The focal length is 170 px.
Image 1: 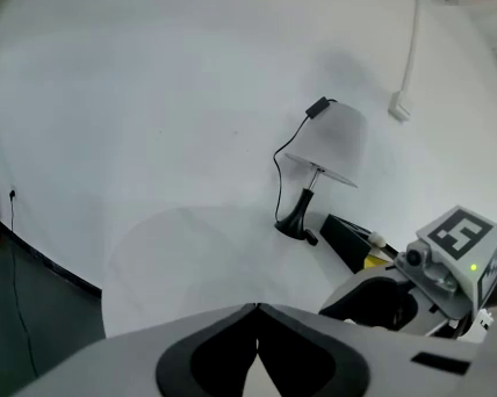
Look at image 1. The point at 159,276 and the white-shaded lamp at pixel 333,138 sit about 41.8 centimetres from each other.
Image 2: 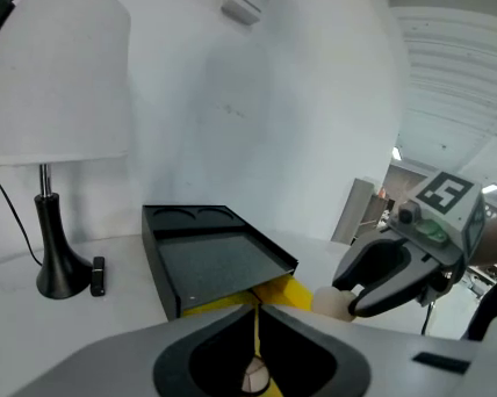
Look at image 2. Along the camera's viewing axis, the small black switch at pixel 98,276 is 19.9 centimetres out.
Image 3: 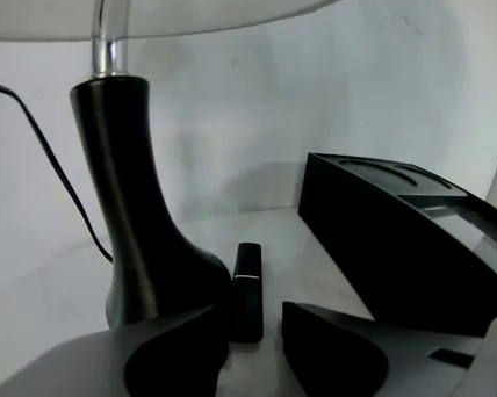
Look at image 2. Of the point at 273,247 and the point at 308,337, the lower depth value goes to the point at 308,337.
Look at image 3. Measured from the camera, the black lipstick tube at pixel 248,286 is 10.7 centimetres away.
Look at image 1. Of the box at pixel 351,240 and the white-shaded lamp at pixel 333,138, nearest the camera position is the white-shaded lamp.
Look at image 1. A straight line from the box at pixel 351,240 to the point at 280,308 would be 43.3 centimetres long.
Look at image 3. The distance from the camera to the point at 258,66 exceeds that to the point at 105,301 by 6.3 centimetres.
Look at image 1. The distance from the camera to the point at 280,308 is 9.3 centimetres.
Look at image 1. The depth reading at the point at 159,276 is 18.2 centimetres.
